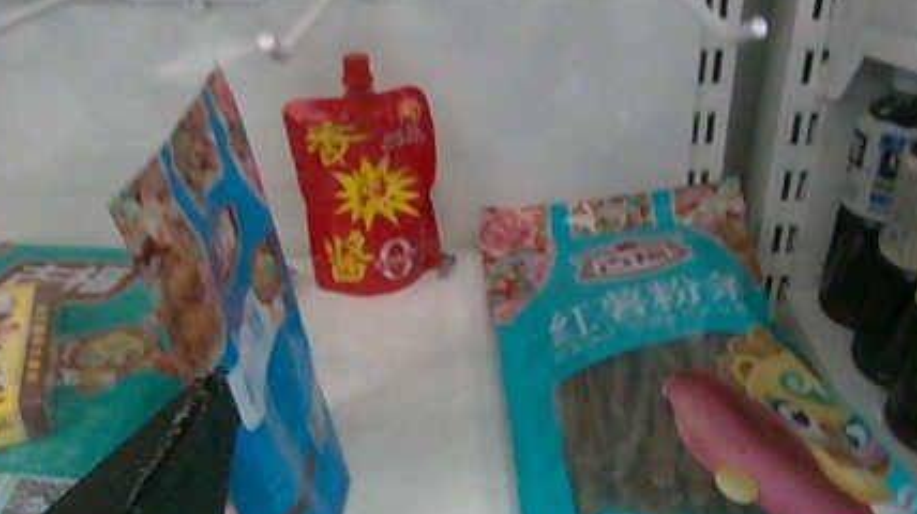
Straight-line range from the fingertips to the blue bag at (241, 328): 289 mm.
